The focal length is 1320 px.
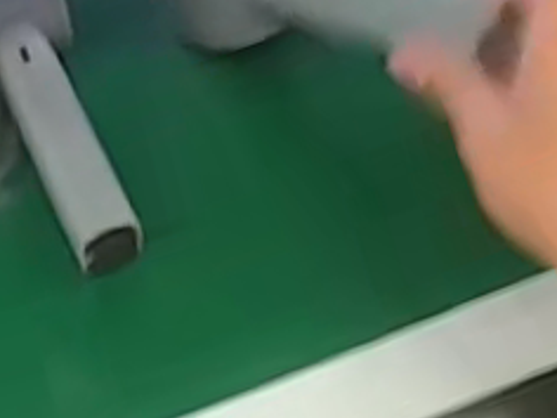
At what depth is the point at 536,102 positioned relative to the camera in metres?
0.439

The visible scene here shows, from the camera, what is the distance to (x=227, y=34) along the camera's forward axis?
0.545m

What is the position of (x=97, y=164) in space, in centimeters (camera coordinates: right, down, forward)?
(-6.7, -1.7, 48.7)

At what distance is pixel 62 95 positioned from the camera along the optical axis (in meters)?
0.500

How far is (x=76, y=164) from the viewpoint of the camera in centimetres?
48.9

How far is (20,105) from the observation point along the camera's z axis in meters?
0.506

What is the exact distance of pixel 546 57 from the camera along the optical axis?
43.7cm

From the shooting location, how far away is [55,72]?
50.4 centimetres

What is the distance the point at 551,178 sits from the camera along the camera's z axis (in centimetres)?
43.8

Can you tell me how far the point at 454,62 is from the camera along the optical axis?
0.472 metres

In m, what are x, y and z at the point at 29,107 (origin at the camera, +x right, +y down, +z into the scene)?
(-0.095, -0.039, 0.501)

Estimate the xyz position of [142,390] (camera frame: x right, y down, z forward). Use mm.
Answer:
(-82, 110, 803)
